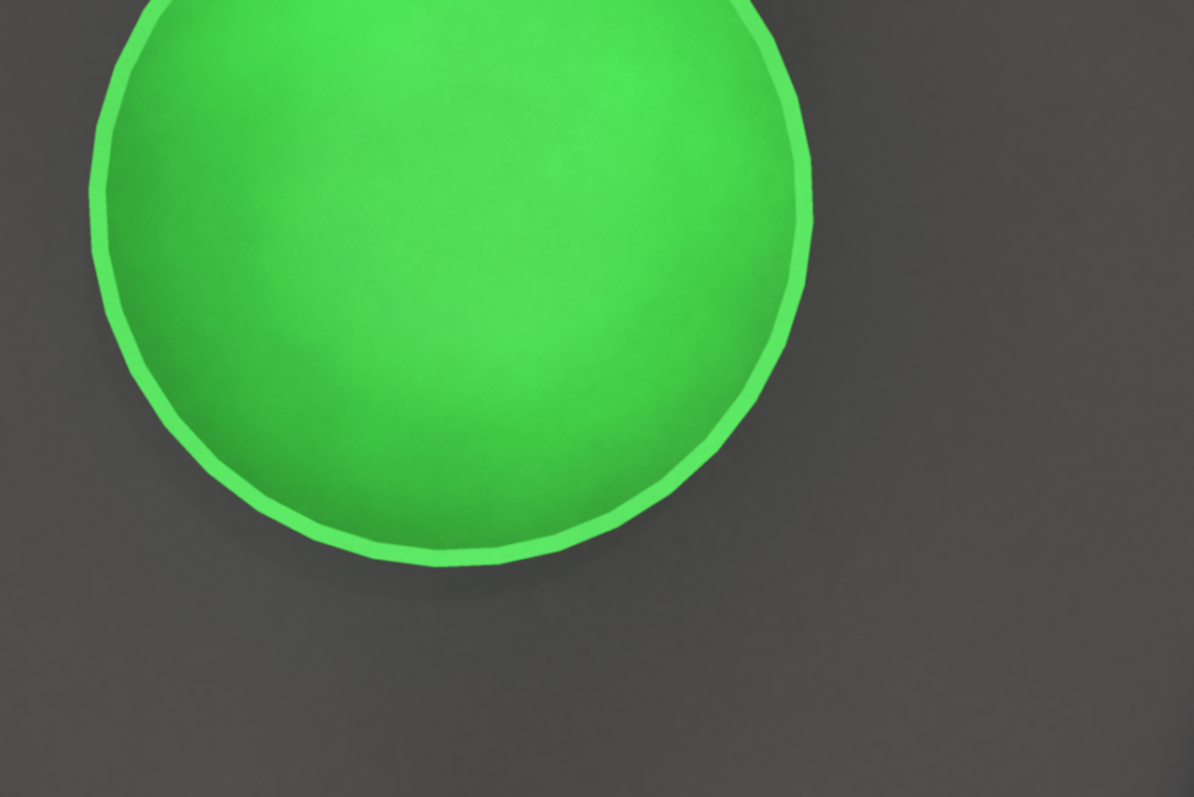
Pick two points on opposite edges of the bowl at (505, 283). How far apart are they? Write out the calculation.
Real size ≈ 12.8 cm
Endpoints: (99, 283), (804, 283)
Size in the image = 804 - 99 = 705 px
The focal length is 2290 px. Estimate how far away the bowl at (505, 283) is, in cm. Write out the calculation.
Depth = focal length * real size / size in the image = 2290 * 12.8 / 705 = 41.6 cm
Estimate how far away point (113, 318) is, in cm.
41.6
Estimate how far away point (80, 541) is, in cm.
46.4
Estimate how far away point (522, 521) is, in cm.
42.7
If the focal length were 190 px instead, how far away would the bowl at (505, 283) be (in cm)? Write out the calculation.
Depth = focal length * real size / size in the image = 190 * 12.8 / 705 = 3.4 cm
